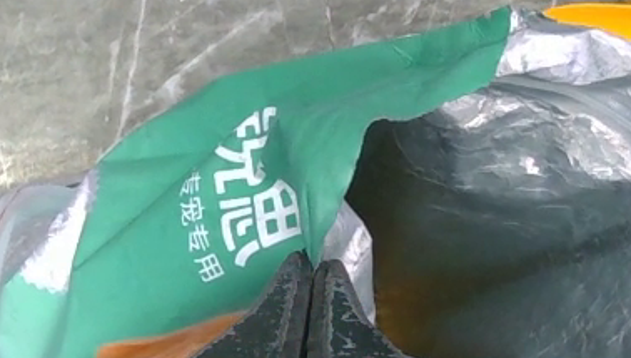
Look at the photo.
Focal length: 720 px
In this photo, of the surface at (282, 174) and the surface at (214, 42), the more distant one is the surface at (214, 42).
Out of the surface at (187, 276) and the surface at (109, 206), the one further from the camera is the surface at (109, 206).
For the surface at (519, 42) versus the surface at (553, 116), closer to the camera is the surface at (519, 42).
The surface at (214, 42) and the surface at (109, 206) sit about 308 millimeters from each other.
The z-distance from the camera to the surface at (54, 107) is 464 millimeters.
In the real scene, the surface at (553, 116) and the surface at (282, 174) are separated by 96 millimeters, point to point.
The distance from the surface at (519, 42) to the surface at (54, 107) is 354 millimeters.
